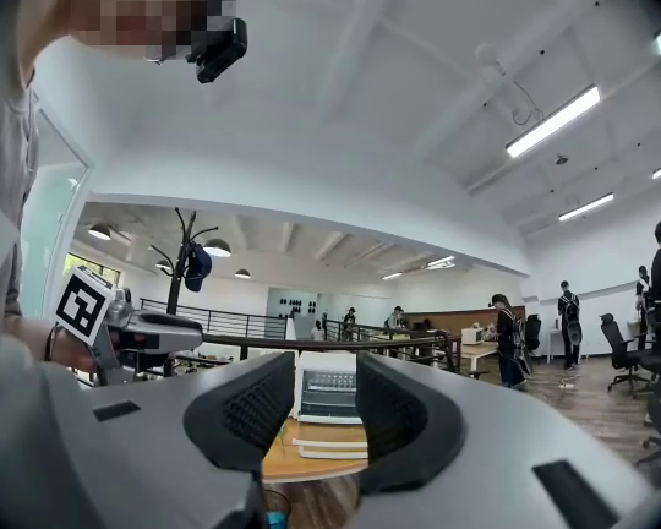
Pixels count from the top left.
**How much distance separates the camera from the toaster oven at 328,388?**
0.73 metres

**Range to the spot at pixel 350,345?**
1.65 metres

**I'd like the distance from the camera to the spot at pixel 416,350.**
3.35 metres

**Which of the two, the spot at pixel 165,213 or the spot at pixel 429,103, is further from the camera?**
the spot at pixel 165,213

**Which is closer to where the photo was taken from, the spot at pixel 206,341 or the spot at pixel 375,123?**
the spot at pixel 206,341

